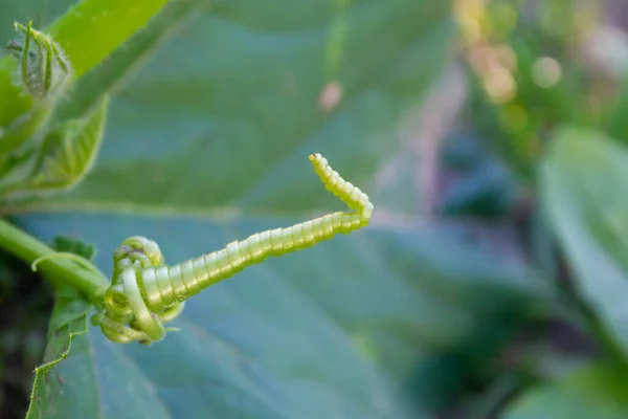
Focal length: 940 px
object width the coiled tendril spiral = 5 mm
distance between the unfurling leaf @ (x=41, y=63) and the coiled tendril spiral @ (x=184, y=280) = 52 mm
